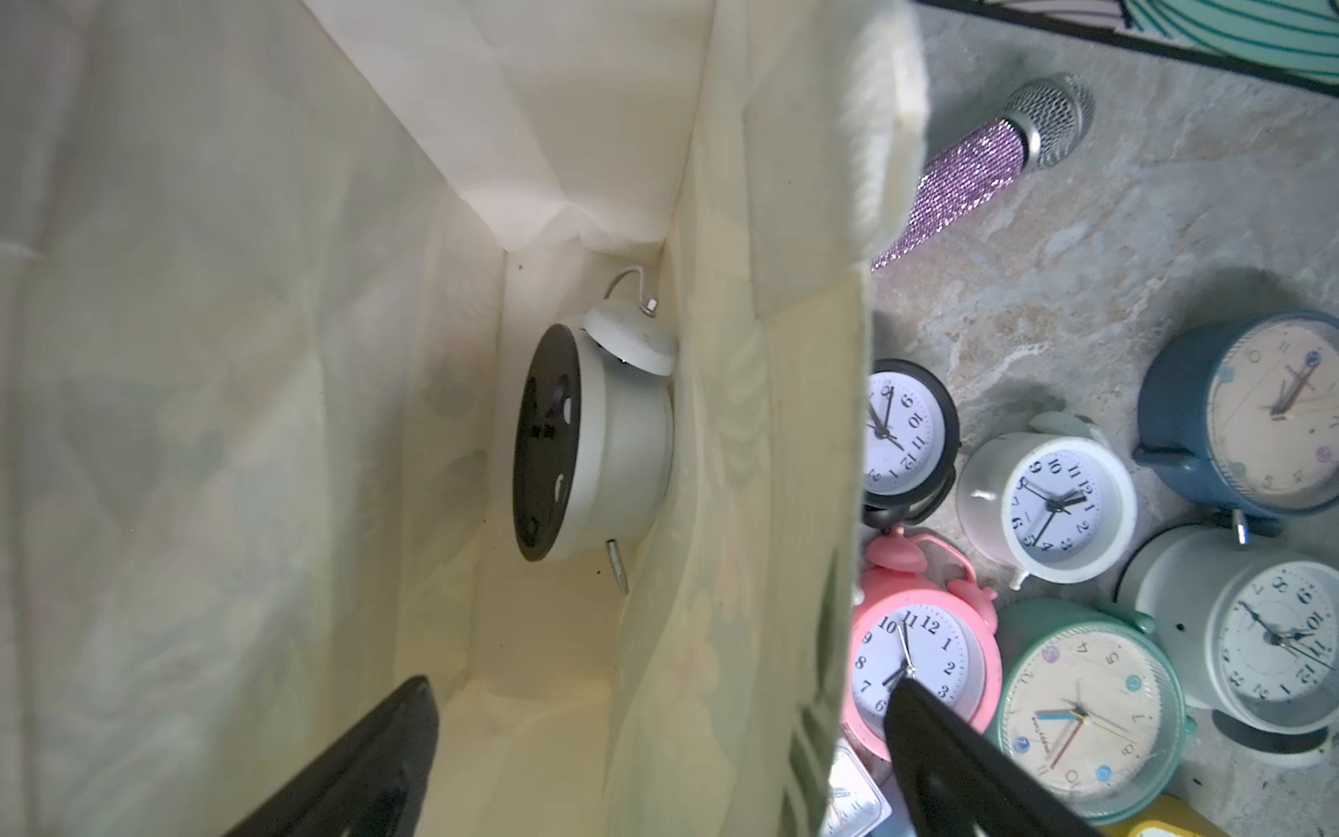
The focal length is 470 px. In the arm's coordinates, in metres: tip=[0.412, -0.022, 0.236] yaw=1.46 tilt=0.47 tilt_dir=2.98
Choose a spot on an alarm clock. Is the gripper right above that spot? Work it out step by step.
Alarm clock: pixel (602, 449)
Spot straight below the gripper: (652, 506)
Offset right in the image ≈ -0.024 m
Offset up in the image ≈ 0.042 m
Image right, in the arm's axes = (cos(yaw), sin(yaw)) = (cos(1.46), sin(1.46)) = (0.111, 0.994)
Image up, in the arm's axes = (-sin(yaw), cos(yaw)) = (-0.994, 0.111)
Move = offset right × image right + offset up × image up = -0.024 × (0.111, 0.994) + 0.042 × (-0.994, 0.111) = (-0.044, -0.019) m
New position = tip + move = (0.412, -0.022) + (-0.044, -0.019) = (0.368, -0.041) m
Distance to move = √((-0.044)² + (-0.019)²) = 0.048 m
Lined up (within 0.02 m)? 0.048 ≥ 0.02, so no
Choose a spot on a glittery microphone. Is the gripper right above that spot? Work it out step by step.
Glittery microphone: pixel (971, 167)
Spot straight below the gripper: (652, 506)
Offset right in the image ≈ 0.193 m
Offset up in the image ≈ 0.198 m
Image right, in the arm's axes = (cos(yaw), sin(yaw)) = (cos(1.46), sin(1.46)) = (0.111, 0.994)
Image up, in the arm's axes = (-sin(yaw), cos(yaw)) = (-0.994, 0.111)
Move = offset right × image right + offset up × image up = 0.193 × (0.111, 0.994) + 0.198 × (-0.994, 0.111) = (-0.175, 0.214) m
New position = tip + move = (0.412, -0.022) + (-0.175, 0.214) = (0.237, 0.192) m
Distance to move = √((-0.175)² + 0.214²) = 0.276 m
Lined up (within 0.02 m)? 0.276 ≥ 0.02, so no
